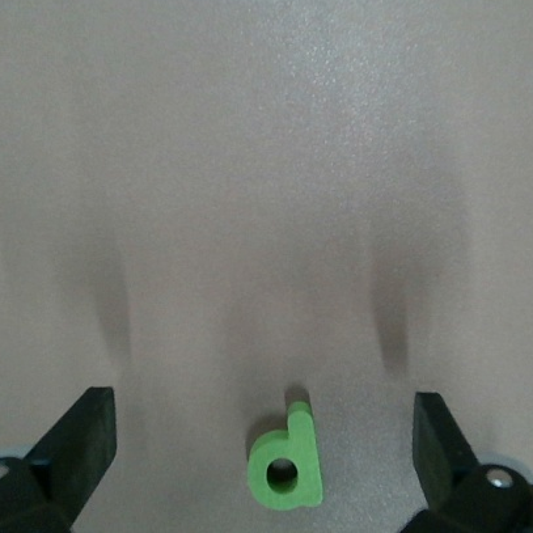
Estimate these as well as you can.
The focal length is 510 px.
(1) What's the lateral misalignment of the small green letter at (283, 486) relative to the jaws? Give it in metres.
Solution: right 0.006 metres
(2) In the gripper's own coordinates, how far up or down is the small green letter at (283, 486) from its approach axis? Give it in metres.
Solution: down 0.027 metres
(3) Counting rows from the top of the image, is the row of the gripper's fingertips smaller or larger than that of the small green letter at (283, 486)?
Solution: smaller
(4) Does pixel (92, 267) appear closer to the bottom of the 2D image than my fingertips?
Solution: no
